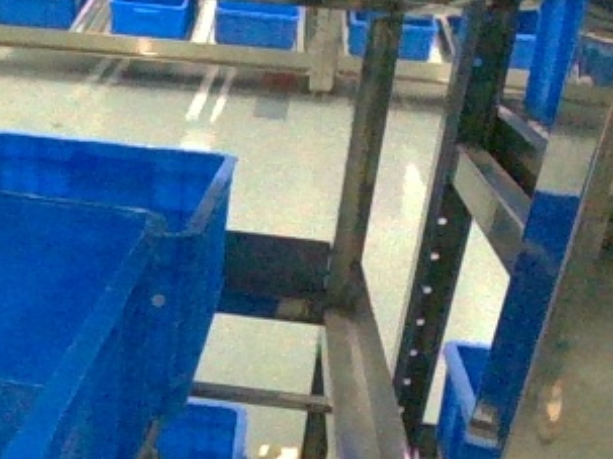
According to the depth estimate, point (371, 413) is seventy centimetres from the camera.
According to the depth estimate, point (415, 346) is one hundred five centimetres from the camera.
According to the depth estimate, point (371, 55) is ninety-three centimetres from the camera.
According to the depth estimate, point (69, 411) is thirty-five centimetres from the camera.
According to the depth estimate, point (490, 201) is seventy-four centimetres from the camera.
